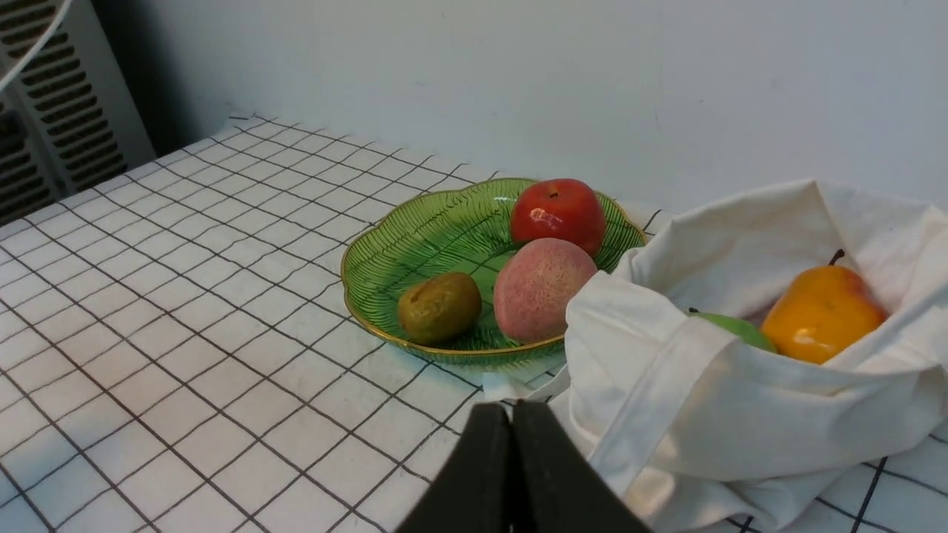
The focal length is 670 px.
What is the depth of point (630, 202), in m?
0.66
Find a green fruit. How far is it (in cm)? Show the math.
Location: (439, 304)
Edge pixels: (400, 325), (479, 292)
Apparent size = √((479 - 400)² + (325 - 292)²) = 86 px
True size ≈ 6.4 cm
Depth = focal length · true size / apparent size = 670 · 6.4 / 86 = 49.9 cm
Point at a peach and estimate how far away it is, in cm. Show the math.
Location: (544, 275)
Edge pixels: (512, 339), (564, 240)
Apparent size = √((564 - 512)² + (339 - 240)²) = 112 px
True size ≈ 8.0 cm
Depth = focal length · true size / apparent size = 670 · 8.0 / 112 = 47.9 cm
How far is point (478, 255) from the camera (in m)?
0.62
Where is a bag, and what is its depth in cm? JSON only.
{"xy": [719, 428], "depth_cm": 33.5}
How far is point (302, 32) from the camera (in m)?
0.82
